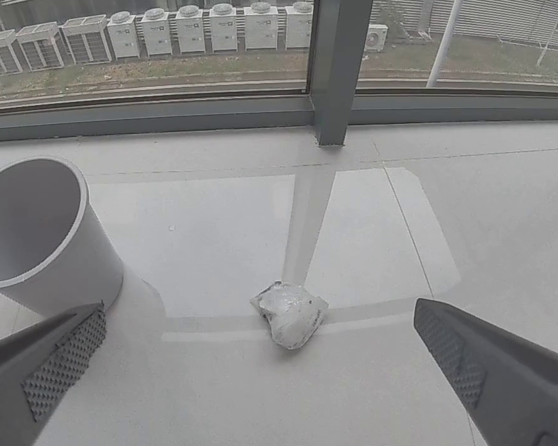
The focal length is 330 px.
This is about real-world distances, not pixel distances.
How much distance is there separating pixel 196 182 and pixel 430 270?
1.756 ft

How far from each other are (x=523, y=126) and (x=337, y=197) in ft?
2.42

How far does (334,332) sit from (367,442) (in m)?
0.19

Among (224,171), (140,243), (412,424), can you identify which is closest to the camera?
(412,424)

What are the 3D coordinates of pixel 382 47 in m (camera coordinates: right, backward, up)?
(0.283, -0.760, 0.450)

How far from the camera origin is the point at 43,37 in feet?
2.04

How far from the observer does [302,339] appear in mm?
549

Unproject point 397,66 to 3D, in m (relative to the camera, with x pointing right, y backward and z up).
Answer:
(0.339, -0.816, 0.423)

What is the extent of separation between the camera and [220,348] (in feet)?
1.79

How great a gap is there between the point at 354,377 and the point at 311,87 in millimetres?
673

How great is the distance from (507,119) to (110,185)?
1.19 m

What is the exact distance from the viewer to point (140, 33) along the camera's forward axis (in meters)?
0.66

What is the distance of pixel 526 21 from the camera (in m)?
0.71

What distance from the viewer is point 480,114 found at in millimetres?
883

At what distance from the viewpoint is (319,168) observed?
2.526 ft

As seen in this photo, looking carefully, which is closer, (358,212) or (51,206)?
(51,206)

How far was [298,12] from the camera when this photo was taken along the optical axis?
2.175 ft

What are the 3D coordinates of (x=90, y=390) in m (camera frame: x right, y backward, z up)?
(-0.305, -0.485, -0.296)

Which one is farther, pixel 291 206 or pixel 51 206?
pixel 291 206

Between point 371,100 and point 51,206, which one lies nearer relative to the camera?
point 51,206

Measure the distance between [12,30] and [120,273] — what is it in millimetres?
695

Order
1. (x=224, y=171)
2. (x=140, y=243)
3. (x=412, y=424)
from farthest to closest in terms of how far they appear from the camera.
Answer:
(x=224, y=171)
(x=140, y=243)
(x=412, y=424)

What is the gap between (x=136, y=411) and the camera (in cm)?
47.9
